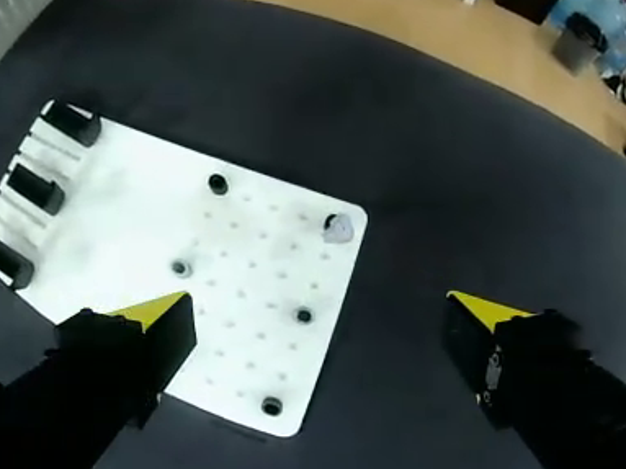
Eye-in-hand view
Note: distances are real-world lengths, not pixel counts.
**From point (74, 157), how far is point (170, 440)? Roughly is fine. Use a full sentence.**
The estimated distance from point (170, 440) to point (74, 157) is 9 in.

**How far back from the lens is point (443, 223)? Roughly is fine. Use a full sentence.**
Looking through the camera, point (443, 223) is about 9 in away.

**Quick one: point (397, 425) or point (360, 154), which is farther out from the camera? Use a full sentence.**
Of the two, point (360, 154) and point (397, 425), the farther is point (360, 154).

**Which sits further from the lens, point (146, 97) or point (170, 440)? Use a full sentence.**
Checking point (170, 440) against point (146, 97), the farther from the camera turns out to be point (146, 97).

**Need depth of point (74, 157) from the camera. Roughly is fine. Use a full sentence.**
The camera is separated from point (74, 157) by 9 in.

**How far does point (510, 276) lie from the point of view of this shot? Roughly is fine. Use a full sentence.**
From the lens, point (510, 276) is about 9 in away.

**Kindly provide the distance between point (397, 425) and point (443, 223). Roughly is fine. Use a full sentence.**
The distance separating point (397, 425) and point (443, 223) is roughly 6 in.

